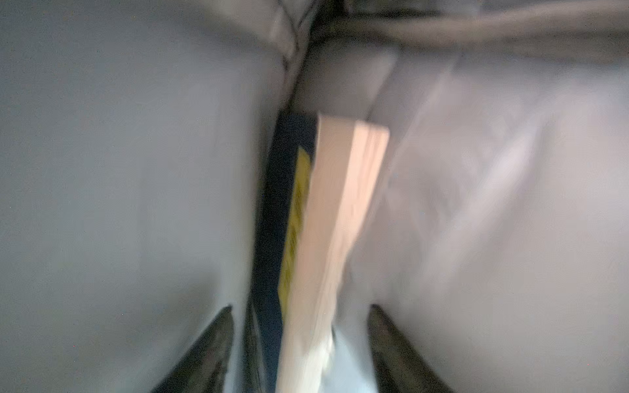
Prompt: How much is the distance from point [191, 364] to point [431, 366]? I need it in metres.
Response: 0.084 metres

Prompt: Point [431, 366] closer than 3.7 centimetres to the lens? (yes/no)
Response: no

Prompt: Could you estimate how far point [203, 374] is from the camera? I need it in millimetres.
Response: 65 millimetres

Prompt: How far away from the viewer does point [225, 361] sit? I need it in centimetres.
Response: 8.3 centimetres

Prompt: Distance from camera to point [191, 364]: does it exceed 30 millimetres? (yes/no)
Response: yes

